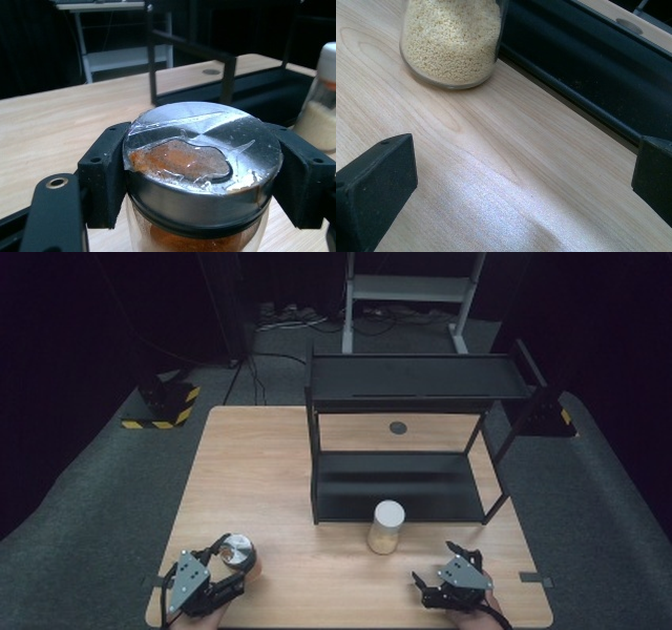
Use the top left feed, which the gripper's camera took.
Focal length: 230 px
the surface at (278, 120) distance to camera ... 314mm
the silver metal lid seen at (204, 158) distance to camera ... 74mm
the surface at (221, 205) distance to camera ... 64mm
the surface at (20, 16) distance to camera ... 1494mm
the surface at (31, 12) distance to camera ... 1505mm
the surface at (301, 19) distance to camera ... 448mm
